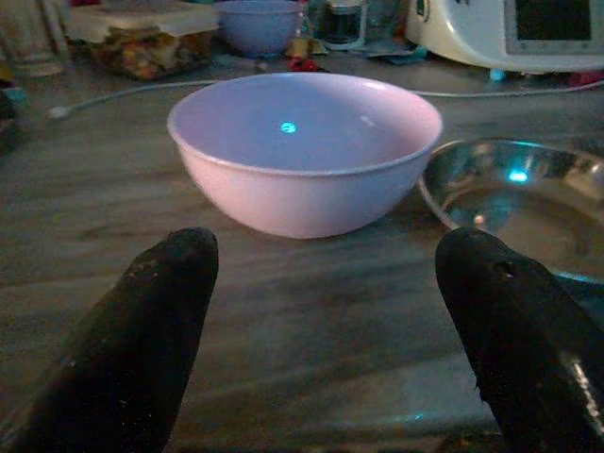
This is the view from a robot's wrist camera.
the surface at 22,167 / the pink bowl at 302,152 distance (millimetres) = 199
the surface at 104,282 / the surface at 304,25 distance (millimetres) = 428
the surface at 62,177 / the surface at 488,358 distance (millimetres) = 278
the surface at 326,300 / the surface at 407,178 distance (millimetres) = 66
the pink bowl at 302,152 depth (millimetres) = 249
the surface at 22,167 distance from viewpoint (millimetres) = 269
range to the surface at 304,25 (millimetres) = 489
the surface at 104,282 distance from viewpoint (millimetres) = 183
